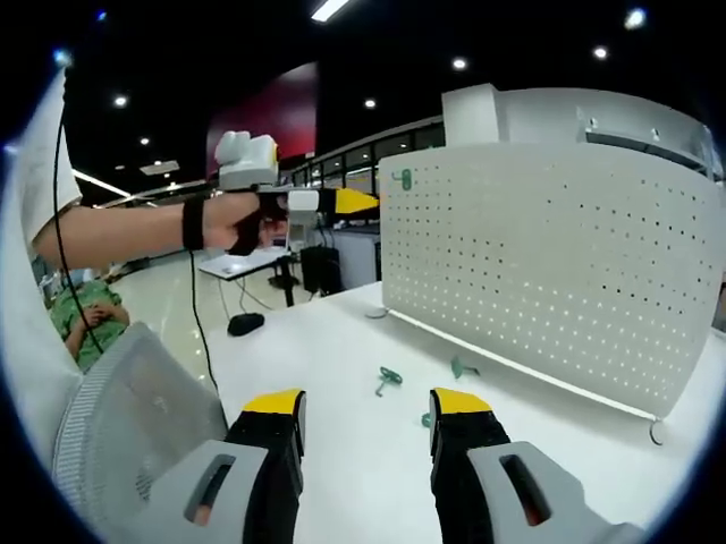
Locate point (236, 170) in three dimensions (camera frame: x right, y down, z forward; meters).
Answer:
(-0.144, -0.121, 0.216)

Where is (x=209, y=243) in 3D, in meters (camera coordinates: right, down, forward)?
(-0.177, -0.042, 0.225)

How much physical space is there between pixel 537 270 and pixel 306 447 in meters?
0.397

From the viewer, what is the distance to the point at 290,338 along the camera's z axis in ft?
1.595

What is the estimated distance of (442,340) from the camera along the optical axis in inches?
18.04

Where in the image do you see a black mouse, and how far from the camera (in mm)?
[241, 323], 498 mm

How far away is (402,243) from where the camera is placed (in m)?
0.514

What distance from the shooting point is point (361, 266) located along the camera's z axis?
8.424 feet

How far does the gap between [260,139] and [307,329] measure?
1.352 ft

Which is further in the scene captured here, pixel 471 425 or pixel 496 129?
pixel 496 129

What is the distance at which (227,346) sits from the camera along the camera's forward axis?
0.442 meters

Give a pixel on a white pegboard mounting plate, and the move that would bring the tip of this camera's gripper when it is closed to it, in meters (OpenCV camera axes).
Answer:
(545, 272), offset (0.251, -0.067, 0.155)

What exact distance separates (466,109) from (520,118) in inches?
25.69

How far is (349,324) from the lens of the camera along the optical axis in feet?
1.783

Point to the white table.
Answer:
(340, 351)

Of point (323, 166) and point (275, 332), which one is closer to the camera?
point (275, 332)

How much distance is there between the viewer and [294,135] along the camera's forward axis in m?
0.596

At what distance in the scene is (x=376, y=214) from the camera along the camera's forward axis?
3.135 meters

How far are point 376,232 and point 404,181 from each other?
2.019m

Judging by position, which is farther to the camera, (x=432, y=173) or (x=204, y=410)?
(x=432, y=173)
